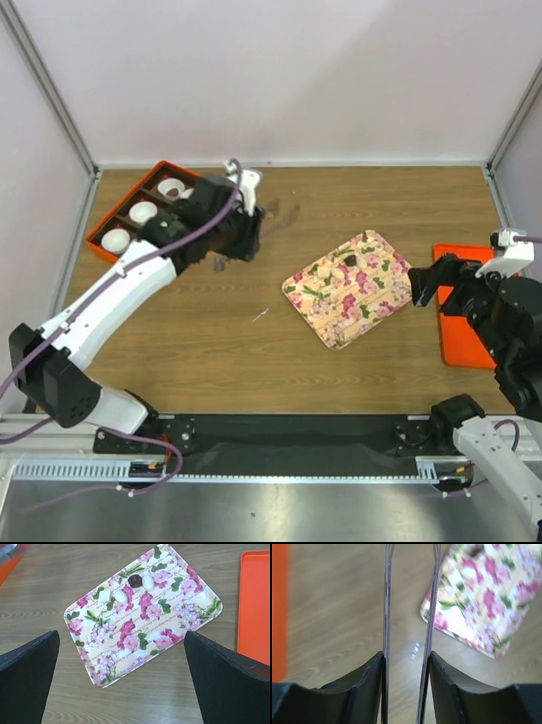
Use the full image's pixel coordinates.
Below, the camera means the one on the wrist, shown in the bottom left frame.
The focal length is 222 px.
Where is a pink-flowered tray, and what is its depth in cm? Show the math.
Position in the image: (175, 624)
Endpoints: (78, 651), (197, 574)
Span in the image = sqrt((197 - 78)^2 + (651 - 574)^2) = 142 px
Physical span: about 29.8 cm
Depth = focal length * physical span / span in the image = 222 * 29.8 / 142 = 46.6 cm
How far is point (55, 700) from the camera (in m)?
0.475
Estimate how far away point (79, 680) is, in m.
0.473
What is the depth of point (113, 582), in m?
0.524
